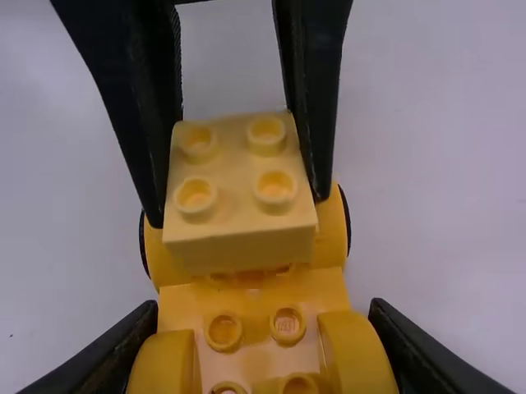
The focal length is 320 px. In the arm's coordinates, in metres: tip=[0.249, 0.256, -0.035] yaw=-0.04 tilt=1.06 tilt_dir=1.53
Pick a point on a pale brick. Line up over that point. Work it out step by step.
Pale brick: at (239, 226)
Going straight down, the gripper lands at: (266, 318)
Gap right in the picture ≈ -0.005 m
Gap up in the picture ≈ 0.010 m
Picture right, in the arm's axes = (cos(yaw), sin(yaw)) = (cos(-0.04), sin(-0.04)) = (0.999, -0.040)
Picture up, in the arm's axes = (-sin(yaw), cos(yaw)) = (0.040, 0.999)
Move = gap right · picture right + gap up · picture up = -0.005 · (0.999, -0.040) + 0.010 · (0.040, 0.999) = (-0.005, 0.010) m
New position = tip + move = (0.249, 0.256) + (-0.005, 0.010) = (0.244, 0.266) m
Distance to move = √((-0.005)² + 0.010²) = 0.011 m
Lined up before the move (within 0.02 m)? 0.011 < 0.02, so yes
